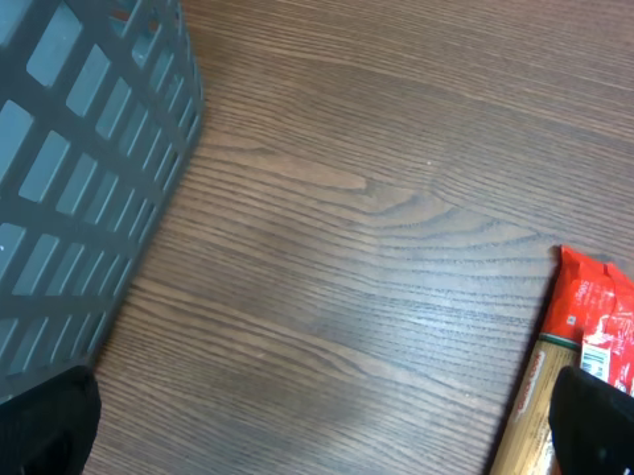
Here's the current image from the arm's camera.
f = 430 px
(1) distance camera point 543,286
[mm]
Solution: 305
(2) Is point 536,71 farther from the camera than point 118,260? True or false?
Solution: true
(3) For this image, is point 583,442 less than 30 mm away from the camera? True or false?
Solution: false
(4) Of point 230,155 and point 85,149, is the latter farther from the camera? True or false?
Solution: false
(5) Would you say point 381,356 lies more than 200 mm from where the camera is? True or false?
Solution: true
